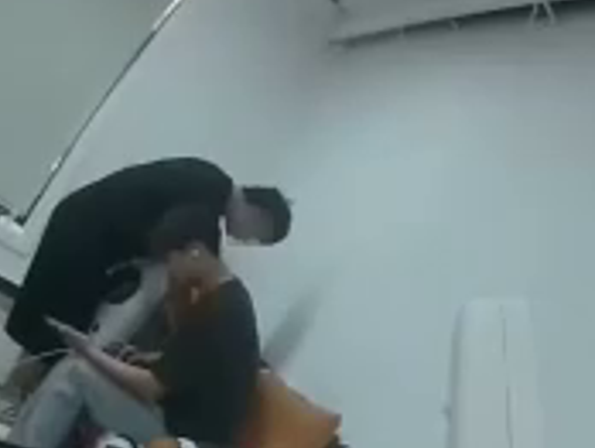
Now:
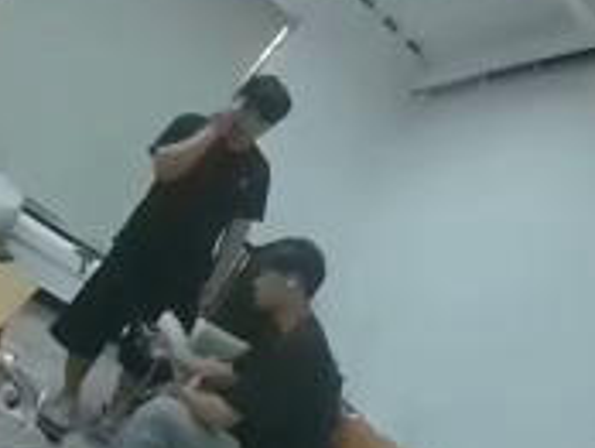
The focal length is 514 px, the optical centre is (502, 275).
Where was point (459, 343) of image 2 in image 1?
[369, 299]
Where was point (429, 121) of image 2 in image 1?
[345, 73]
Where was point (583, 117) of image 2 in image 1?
[496, 77]
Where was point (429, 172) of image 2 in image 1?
[343, 126]
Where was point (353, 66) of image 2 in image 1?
[269, 15]
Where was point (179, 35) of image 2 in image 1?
out of view
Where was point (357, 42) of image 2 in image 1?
out of view
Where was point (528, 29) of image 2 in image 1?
out of view
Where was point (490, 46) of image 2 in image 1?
out of view
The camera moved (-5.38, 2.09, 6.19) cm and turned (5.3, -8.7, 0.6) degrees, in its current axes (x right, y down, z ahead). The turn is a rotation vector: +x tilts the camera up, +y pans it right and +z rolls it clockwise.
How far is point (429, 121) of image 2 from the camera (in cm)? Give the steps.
In image 1: (345, 73)
Lens distortion: too large to triangulate
Estimated depth ≈ 347.7 cm
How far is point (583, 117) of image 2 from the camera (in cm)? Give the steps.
In image 1: (496, 77)
Lens distortion: too large to triangulate
Estimated depth ≈ 228.0 cm
